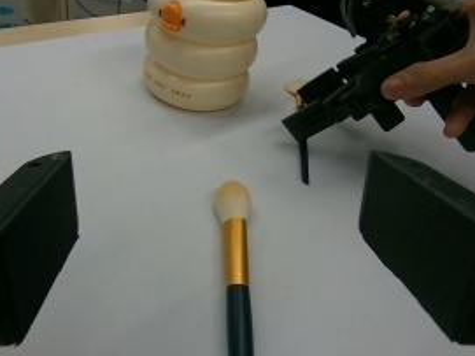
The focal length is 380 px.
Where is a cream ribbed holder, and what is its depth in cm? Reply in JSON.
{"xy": [205, 9], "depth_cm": 28.9}
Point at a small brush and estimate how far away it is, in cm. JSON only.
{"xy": [232, 197], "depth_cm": 24.9}
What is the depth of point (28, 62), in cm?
38.2
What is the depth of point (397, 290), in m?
0.227
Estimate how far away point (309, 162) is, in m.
0.315
